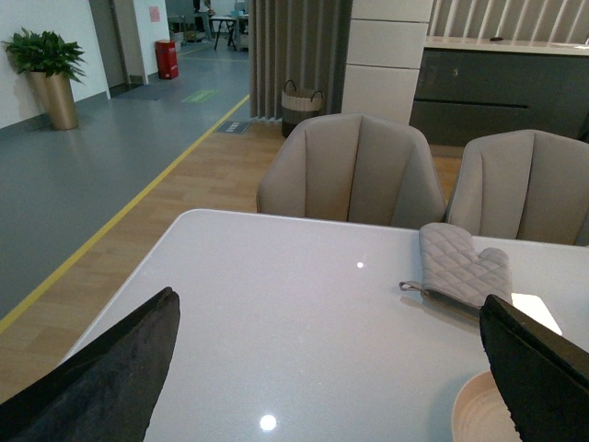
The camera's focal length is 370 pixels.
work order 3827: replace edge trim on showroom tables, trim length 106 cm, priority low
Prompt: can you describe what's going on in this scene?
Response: a glossy white table fills the front, with a few items towards its right side and two padded beige chairs behind it. past the chairs there's a wood-look floor with cabinets and a curtain, and a grey walkway with a yellow line runs along the left. a potted plant stands by the wall at the back left.

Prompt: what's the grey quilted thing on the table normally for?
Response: it's for protecting your hand when you hold hot pots or baking trays.

Prompt: Depth-wise, the surface at (309, 364) or the mitt located at (460, 266): which comes first? Answer in a sentence.
Response: The nearer to the camera, of the surface at (309, 364) and the mitt located at (460, 266), is the surface at (309, 364).

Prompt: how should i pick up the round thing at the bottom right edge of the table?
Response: grip it gently by the rim and keep it level as you lift.

Prompt: From where the camera is, is the surface at (259, 343) the more distant one compared to the surface at (455, 421)? Return a boolean.
Response: true

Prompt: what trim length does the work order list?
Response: 106 cm

